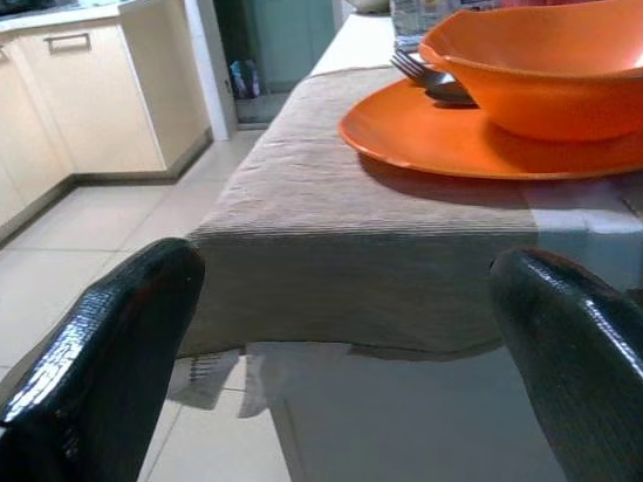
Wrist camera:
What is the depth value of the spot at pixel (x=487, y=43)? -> Maybe 35.4 centimetres.
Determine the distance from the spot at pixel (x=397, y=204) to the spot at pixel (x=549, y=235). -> 7.5 centimetres or so.
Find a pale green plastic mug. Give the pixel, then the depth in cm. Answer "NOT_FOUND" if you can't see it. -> NOT_FOUND
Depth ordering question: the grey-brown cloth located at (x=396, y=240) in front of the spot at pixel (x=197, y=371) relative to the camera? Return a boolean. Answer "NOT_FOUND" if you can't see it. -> true
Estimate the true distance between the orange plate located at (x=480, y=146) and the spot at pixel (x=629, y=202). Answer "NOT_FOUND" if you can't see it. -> Straight line: 9.1 centimetres.
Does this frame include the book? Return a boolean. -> false
